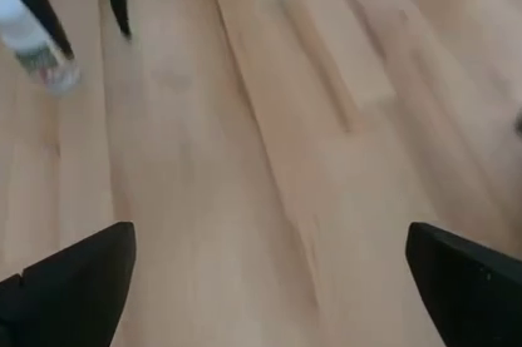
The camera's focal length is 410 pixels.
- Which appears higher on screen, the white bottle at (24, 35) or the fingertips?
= the white bottle at (24, 35)
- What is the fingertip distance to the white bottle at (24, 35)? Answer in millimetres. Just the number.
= 345
